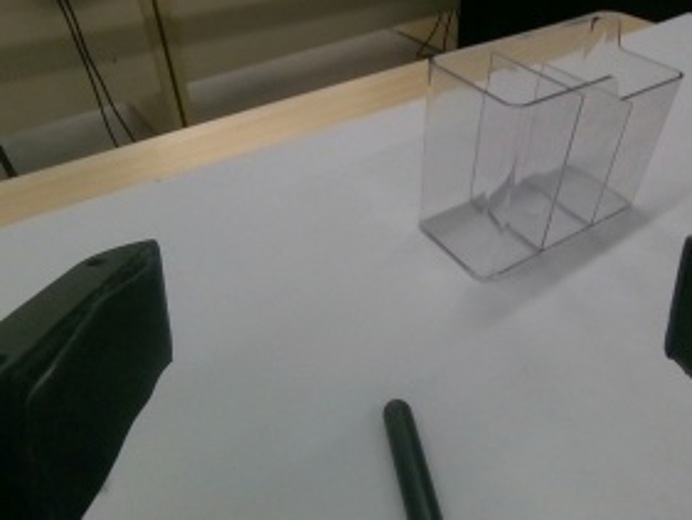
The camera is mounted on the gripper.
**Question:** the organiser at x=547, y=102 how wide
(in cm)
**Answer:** ~13.3cm

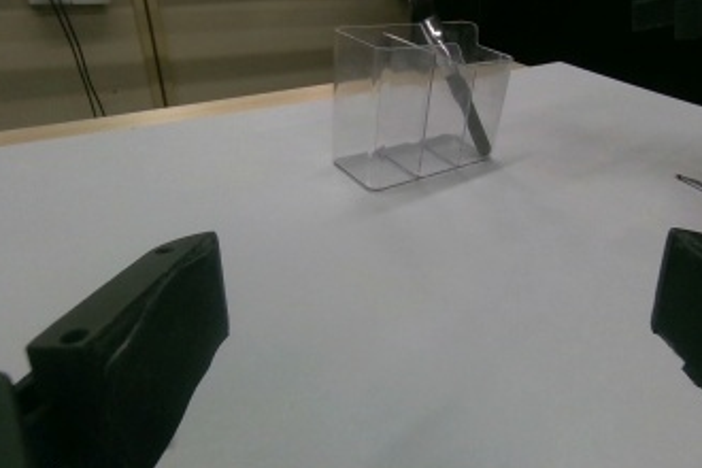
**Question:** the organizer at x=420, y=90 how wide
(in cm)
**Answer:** ~13.0cm

